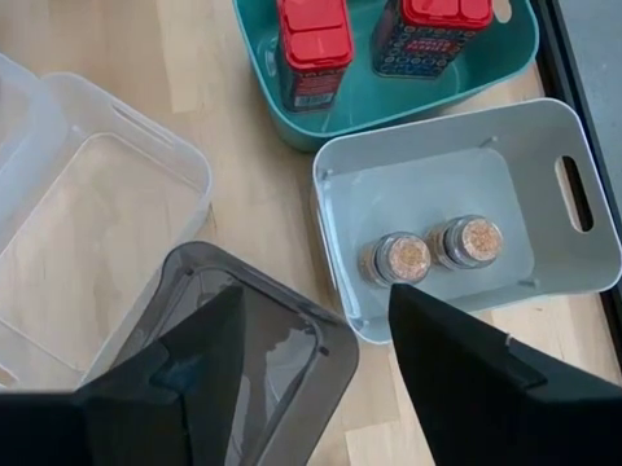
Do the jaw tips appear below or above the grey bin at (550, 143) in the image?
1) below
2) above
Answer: 1
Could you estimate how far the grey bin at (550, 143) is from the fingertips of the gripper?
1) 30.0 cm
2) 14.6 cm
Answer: 1
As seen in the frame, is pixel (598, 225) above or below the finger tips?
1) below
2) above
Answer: 2
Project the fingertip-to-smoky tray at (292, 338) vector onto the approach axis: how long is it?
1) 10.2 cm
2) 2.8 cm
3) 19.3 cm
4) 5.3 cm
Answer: 3
